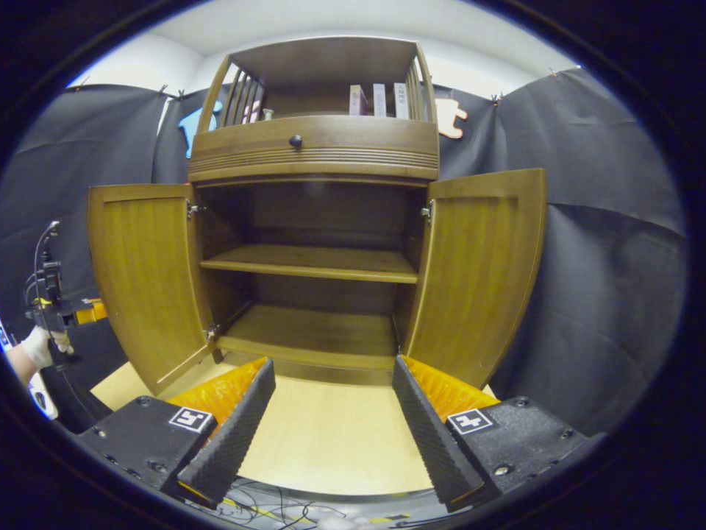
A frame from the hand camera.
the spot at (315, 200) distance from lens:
31 in.
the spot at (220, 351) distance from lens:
25 in.
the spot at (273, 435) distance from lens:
15 in.
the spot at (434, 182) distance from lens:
16 in.
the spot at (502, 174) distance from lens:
8 in.
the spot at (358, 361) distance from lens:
23 in.
